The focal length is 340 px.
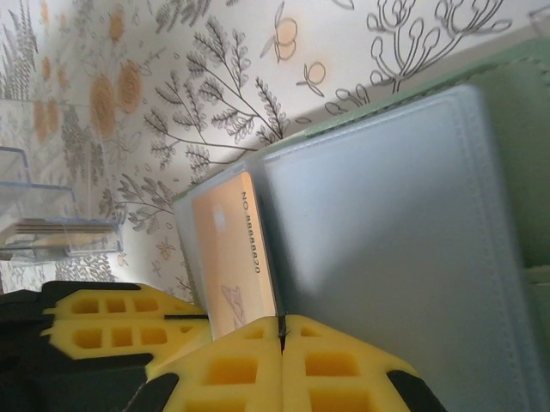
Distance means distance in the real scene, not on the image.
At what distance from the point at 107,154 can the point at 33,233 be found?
6.6 cm

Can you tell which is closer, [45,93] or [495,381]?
[495,381]

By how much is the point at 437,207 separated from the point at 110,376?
11.7 cm

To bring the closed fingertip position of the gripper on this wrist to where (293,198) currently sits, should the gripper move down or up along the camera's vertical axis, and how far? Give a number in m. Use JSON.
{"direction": "up", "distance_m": 0.038}

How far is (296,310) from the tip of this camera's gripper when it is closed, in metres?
0.026

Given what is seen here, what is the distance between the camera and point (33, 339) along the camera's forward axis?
11.7cm

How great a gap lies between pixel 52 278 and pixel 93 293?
0.271m

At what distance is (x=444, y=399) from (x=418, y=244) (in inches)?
1.66

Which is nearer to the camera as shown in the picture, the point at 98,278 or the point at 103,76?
the point at 103,76

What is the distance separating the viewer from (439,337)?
0.282 feet

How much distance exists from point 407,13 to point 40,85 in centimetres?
33.7

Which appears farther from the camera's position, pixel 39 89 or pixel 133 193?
pixel 39 89

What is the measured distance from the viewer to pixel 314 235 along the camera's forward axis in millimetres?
108

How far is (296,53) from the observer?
115mm

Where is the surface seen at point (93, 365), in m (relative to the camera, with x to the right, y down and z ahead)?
(-0.062, 0.054, 0.112)

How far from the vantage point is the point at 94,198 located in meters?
0.251

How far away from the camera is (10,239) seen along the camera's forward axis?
0.210 metres

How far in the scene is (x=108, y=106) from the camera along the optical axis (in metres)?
0.216

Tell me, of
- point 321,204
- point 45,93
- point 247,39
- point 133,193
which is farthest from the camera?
point 45,93

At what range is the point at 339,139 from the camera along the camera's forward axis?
0.098 metres

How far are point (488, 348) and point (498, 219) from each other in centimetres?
3.1

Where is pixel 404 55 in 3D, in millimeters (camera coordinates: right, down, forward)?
(35, -41, 92)

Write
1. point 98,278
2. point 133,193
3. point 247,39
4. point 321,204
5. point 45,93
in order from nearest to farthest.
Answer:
point 321,204 < point 247,39 < point 133,193 < point 98,278 < point 45,93

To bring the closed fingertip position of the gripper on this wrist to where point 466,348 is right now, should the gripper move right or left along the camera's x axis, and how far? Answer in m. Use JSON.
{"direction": "right", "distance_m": 0.046}

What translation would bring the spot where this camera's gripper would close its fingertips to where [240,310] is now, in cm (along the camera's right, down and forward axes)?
(-1.4, 0.1, 2.3)

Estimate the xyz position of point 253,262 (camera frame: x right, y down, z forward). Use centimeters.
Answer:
(-0.8, 1.8, 10.6)

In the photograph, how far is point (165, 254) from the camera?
0.191 meters
